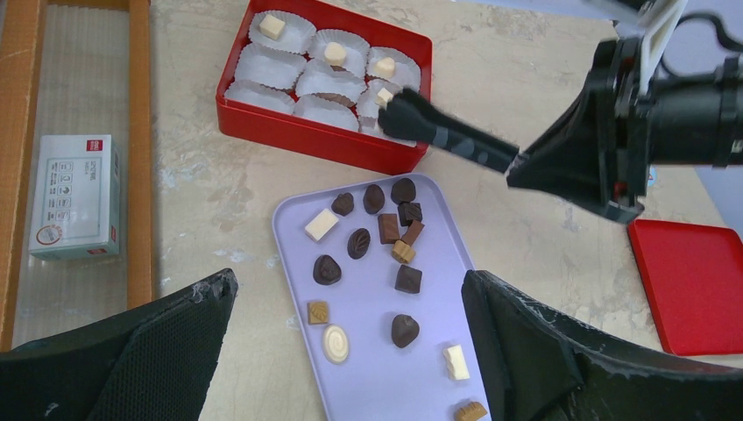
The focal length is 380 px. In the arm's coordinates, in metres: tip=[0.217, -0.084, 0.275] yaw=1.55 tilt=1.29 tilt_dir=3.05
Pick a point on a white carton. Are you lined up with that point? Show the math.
White carton: at (75, 232)
Spot straight below the gripper: (295, 350)
Error right in the picture: about -0.197 m
Error up in the picture: about 0.080 m
Picture right, in the arm's axes = (cos(yaw), sin(yaw)) = (cos(1.55), sin(1.55)) = (0.021, 1.000)
Picture up, in the arm's axes = (-sin(yaw), cos(yaw)) = (-1.000, 0.021)
Move = error right * picture right + error up * picture up = -0.197 * (0.021, 1.000) + 0.080 * (-1.000, 0.021) = (-0.084, -0.195) m
Goal = tip + move = (0.217, -0.084) + (-0.084, -0.195) = (0.133, -0.279) m
Length of the move = sqrt((-0.084)^2 + (-0.195)^2) = 0.212 m
Lined up (within 0.02 m)? 0.212 >= 0.02, so no
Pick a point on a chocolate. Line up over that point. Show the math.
Chocolate: at (326, 271)
Spot straight below the gripper: (295, 350)
Error right in the picture: about 0.023 m
Error up in the picture: about 0.079 m
Picture right, in the arm's axes = (cos(yaw), sin(yaw)) = (cos(1.55), sin(1.55)) = (0.021, 1.000)
Picture up, in the arm's axes = (-sin(yaw), cos(yaw)) = (-1.000, 0.021)
Move = error right * picture right + error up * picture up = 0.023 * (0.021, 1.000) + 0.079 * (-1.000, 0.021) = (-0.079, 0.025) m
Goal = tip + move = (0.217, -0.084) + (-0.079, 0.025) = (0.138, -0.059) m
Length of the move = sqrt((-0.079)^2 + 0.025^2) = 0.083 m
Already lined up (within 0.02 m)? 0.083 >= 0.02, so no
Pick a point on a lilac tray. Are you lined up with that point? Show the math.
Lilac tray: at (391, 385)
Spot straight below the gripper: (295, 350)
Error right in the picture: about 0.101 m
Error up in the picture: about -0.031 m
Picture right, in the arm's axes = (cos(yaw), sin(yaw)) = (cos(1.55), sin(1.55)) = (0.021, 1.000)
Picture up, in the arm's axes = (-sin(yaw), cos(yaw)) = (-1.000, 0.021)
Move = error right * picture right + error up * picture up = 0.101 * (0.021, 1.000) + (-0.031) * (-1.000, 0.021) = (0.033, 0.100) m
Goal = tip + move = (0.217, -0.084) + (0.033, 0.100) = (0.250, 0.016) m
Length of the move = sqrt(0.033^2 + 0.100^2) = 0.105 m
Lined up (within 0.02 m)? 0.105 >= 0.02, so no
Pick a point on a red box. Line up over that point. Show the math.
Red box: at (254, 123)
Spot straight below the gripper: (295, 350)
Error right in the picture: about -0.073 m
Error up in the picture: about 0.234 m
Picture right, in the arm's axes = (cos(yaw), sin(yaw)) = (cos(1.55), sin(1.55)) = (0.021, 1.000)
Picture up, in the arm's axes = (-sin(yaw), cos(yaw)) = (-1.000, 0.021)
Move = error right * picture right + error up * picture up = -0.073 * (0.021, 1.000) + 0.234 * (-1.000, 0.021) = (-0.236, -0.068) m
Goal = tip + move = (0.217, -0.084) + (-0.236, -0.068) = (-0.019, -0.152) m
Length of the move = sqrt((-0.236)^2 + (-0.068)^2) = 0.246 m
Already lined up (within 0.02 m)? 0.246 >= 0.02, so no
